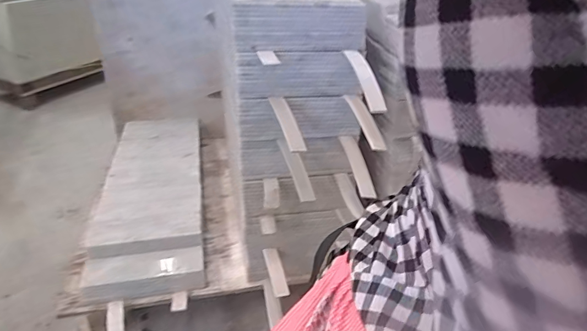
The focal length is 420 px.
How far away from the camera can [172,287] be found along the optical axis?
3.740 feet

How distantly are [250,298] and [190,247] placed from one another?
12.61 inches

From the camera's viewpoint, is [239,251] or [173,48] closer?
[239,251]

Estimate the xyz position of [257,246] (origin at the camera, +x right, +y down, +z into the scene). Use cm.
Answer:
(-9.7, 22.3, 114.7)

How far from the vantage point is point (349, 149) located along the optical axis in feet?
3.619

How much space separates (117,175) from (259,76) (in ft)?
2.467

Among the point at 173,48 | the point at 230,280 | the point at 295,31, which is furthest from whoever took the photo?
the point at 173,48

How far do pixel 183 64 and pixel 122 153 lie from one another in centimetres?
51.6

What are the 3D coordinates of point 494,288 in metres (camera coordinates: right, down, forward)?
(0.048, 0.029, 0.097)

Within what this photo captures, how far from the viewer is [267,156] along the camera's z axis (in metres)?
1.055

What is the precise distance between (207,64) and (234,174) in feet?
1.817

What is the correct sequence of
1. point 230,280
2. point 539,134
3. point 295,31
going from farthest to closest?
point 230,280 → point 295,31 → point 539,134

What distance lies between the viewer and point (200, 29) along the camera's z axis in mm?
1836

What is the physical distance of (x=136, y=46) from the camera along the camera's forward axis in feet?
5.827

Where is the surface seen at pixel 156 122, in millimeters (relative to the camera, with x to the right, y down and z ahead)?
(-595, -183, 1857)

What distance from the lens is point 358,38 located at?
39.13 inches

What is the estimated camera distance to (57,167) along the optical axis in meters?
2.120

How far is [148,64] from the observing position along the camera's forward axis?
1867 millimetres

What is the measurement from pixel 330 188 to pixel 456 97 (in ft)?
3.390

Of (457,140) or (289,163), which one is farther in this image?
(289,163)

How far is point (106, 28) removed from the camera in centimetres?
169.2
